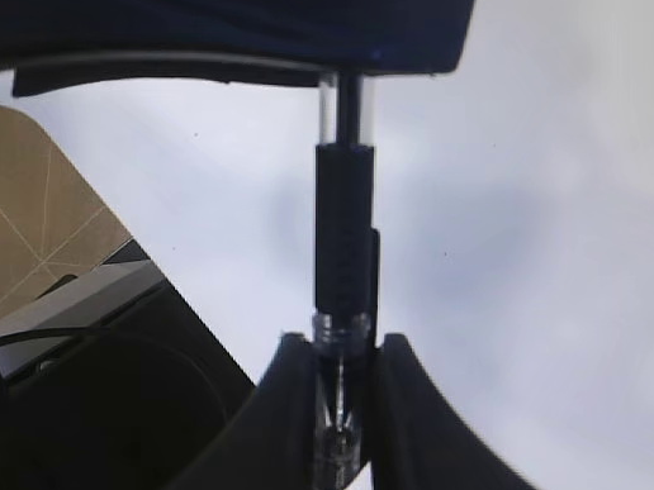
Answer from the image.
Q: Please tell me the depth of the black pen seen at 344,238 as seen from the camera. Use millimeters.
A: approx. 103 mm
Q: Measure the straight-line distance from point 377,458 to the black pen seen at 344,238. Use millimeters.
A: approx. 37 mm
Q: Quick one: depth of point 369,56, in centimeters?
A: approx. 9.5 cm
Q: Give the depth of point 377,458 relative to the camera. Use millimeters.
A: approx. 105 mm
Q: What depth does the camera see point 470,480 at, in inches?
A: approx. 2.8 in
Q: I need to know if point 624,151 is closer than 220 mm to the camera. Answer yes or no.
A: no
